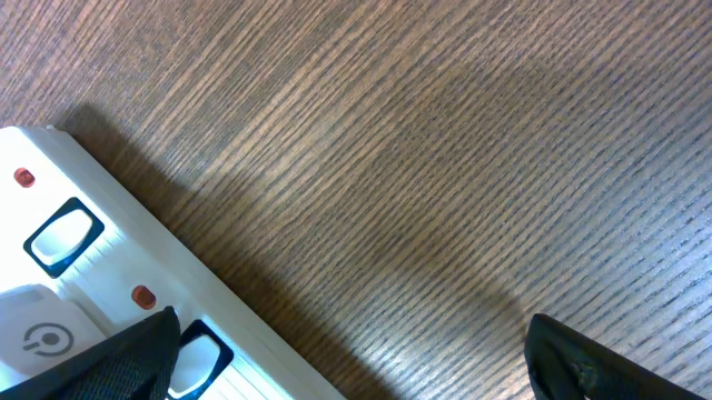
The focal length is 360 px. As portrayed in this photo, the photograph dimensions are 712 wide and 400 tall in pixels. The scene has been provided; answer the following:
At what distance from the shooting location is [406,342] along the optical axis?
10.7 cm

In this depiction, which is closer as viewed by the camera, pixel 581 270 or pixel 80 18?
pixel 581 270

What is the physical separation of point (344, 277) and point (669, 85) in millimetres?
99

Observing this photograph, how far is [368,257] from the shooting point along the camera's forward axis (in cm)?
10.8

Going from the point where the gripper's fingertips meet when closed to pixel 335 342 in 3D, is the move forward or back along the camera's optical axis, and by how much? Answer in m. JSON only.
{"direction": "forward", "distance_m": 0.017}

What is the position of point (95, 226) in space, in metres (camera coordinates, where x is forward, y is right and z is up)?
(0.106, -0.076, -0.008)

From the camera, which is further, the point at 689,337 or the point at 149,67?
the point at 149,67

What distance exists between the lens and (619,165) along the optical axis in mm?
92

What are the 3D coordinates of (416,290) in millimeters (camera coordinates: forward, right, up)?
(106, 19, -27)

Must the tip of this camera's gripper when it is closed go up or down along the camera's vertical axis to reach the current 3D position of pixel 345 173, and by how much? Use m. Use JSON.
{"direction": "up", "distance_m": 0.042}

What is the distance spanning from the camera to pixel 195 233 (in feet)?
0.396

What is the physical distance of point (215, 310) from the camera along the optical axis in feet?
0.342

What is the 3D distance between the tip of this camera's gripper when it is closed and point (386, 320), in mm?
17

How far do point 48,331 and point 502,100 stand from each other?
0.125m

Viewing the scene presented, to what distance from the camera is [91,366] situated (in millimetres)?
65

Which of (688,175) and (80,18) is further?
(80,18)

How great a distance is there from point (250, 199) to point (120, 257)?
40mm

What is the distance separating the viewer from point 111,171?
127 mm

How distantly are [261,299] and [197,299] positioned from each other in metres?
0.021

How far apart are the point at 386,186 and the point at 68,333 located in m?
0.087

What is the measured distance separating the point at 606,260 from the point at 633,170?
24 millimetres

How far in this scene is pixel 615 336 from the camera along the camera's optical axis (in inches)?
3.73

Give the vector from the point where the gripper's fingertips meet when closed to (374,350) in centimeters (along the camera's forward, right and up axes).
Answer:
(1.5, 0.7, -1.1)

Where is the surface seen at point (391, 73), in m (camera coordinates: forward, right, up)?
(0.104, 0.011, 0.036)

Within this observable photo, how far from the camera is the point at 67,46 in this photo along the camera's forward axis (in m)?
0.128
